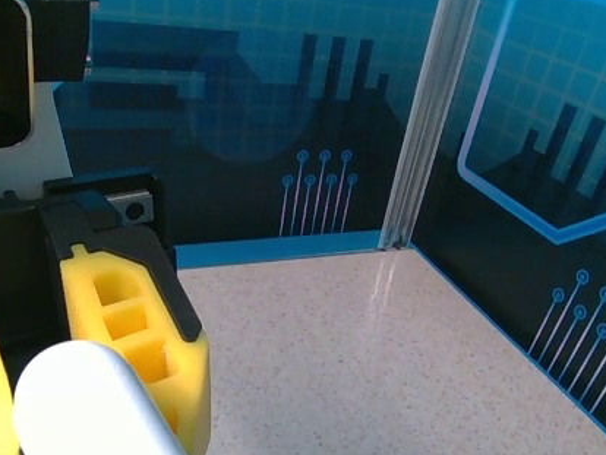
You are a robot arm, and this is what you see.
Pick the nearer of pixel (360,132) and pixel (186,318).
A: pixel (186,318)
B: pixel (360,132)
A

Given pixel (309,405) and pixel (62,389), return the one farther from the camera.
A: pixel (62,389)
B: pixel (309,405)
B

From the camera, how far is pixel (333,384)?
A: 1.199 meters
B: 0.323 meters
C: 0.622 meters
D: 0.167 meters
C

